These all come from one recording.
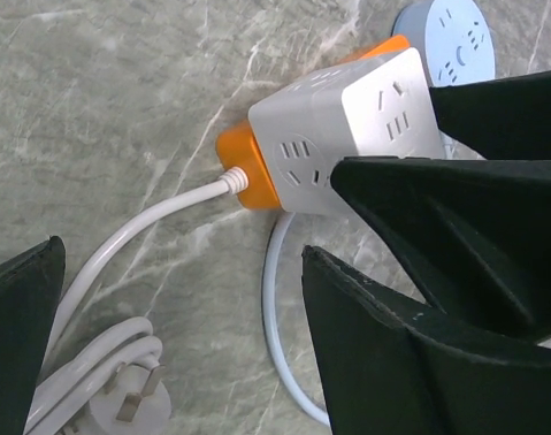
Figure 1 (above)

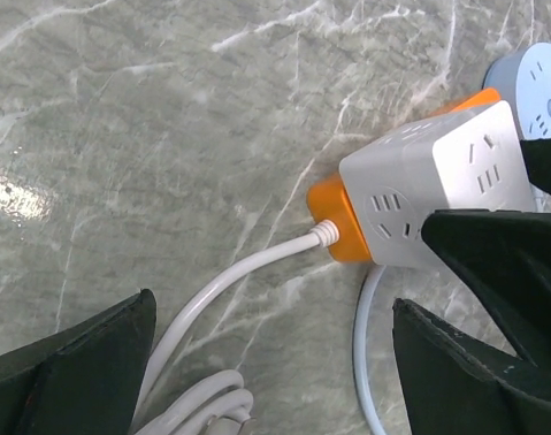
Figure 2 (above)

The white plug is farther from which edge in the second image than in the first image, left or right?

left

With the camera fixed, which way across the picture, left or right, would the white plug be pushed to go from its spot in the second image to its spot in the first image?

left

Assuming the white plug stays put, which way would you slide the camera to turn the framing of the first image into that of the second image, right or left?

left

